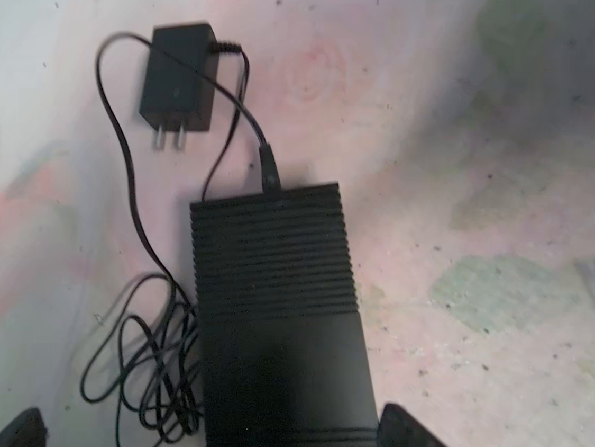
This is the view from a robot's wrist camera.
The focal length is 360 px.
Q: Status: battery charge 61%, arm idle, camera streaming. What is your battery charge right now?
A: My battery charge is 61%.
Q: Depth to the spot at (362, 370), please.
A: 0.146m
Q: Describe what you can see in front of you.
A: A black rectangular device with a ridged top lies on a pale surface marked with faded pink and green patches. A black power adapter sits near the top left, and its thin cable lies in a loose tangle beside the device. Dark tips, probably from my gripper, show at the bottom left and bottom right.
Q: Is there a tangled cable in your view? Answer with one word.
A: Yes
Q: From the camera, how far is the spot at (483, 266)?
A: 0.178m
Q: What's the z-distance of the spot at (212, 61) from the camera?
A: 0.192m
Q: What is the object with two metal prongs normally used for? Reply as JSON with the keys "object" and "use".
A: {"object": "power adapter", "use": "plugging into a wall outlet to supply power to an electronic device"}
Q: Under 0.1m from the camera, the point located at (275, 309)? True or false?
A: false
